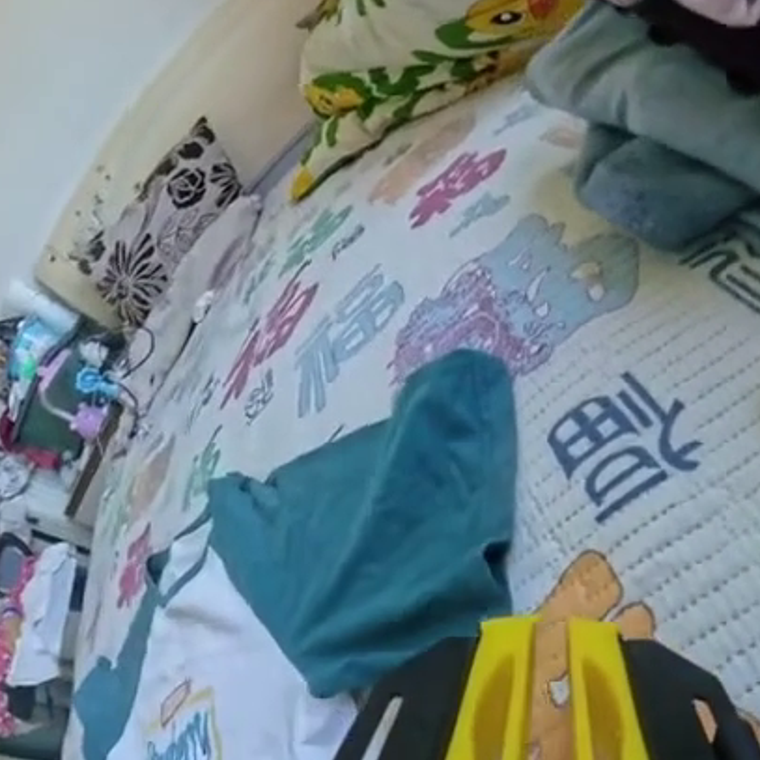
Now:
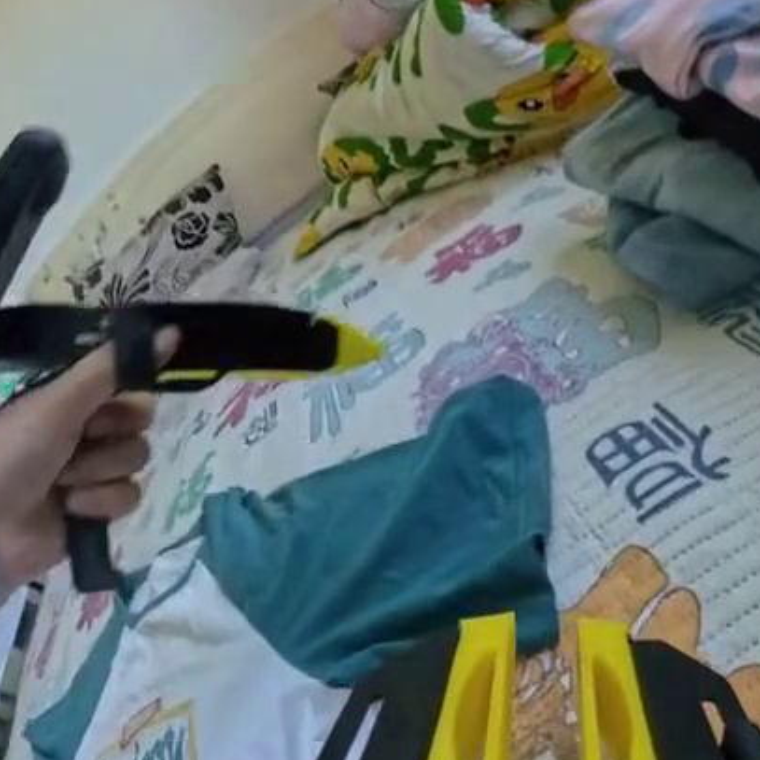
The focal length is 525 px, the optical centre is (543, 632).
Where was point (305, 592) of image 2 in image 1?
[297, 587]
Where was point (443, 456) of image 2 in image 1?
[407, 444]
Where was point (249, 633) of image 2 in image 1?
[254, 624]
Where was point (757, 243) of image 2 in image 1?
[736, 168]
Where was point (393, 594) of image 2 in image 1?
[369, 595]
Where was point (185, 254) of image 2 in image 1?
[185, 212]
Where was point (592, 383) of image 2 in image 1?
[560, 348]
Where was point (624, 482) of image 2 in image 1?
[585, 473]
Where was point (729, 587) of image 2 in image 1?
[686, 604]
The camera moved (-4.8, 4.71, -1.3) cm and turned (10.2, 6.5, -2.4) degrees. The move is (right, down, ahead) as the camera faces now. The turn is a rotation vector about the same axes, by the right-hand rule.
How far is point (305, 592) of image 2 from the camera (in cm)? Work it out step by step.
Match in image 1: (297, 587)
Lens distortion: too large to triangulate
Estimated depth ≈ 33.8 cm
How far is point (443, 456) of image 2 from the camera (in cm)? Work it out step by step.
Match in image 1: (407, 444)
Lens distortion: too large to triangulate
Estimated depth ≈ 30.6 cm
